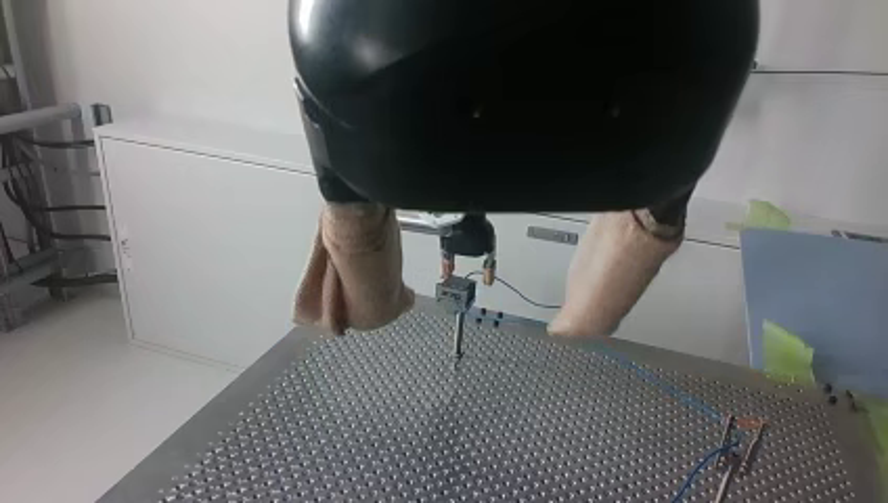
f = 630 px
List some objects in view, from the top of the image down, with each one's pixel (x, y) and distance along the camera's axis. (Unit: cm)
green tape: [761, 214]; 136.2 cm
white cabinet: [212, 252]; 179.7 cm
blue panel: [832, 292]; 116.5 cm
metal block with rod: [455, 294]; 85.5 cm
green tape: [788, 357]; 98.7 cm

